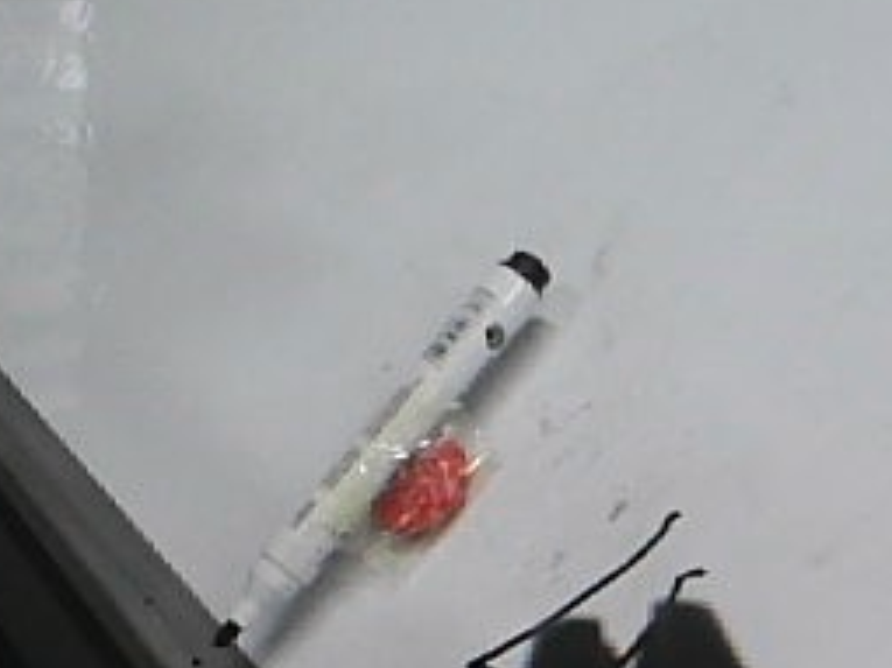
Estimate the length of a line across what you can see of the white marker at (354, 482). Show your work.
Actual size ≈ 12.6 cm
Edges: (225, 641), (538, 260)
Size in the image = sqrt((538 - 225)^2 + (641 - 260)^2) = 493 px
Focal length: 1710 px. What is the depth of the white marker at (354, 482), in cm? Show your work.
Distance from the camera = focal length * actual size / size in the image = 1710 * 12.6 / 493 = 43.7 cm
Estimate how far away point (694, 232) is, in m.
0.47
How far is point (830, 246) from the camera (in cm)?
44.5
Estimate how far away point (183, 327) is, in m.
0.56
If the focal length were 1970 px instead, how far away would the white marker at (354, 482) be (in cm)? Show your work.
Distance from the camera = focal length * actual size / size in the image = 1970 * 12.6 / 493 = 50.3 cm
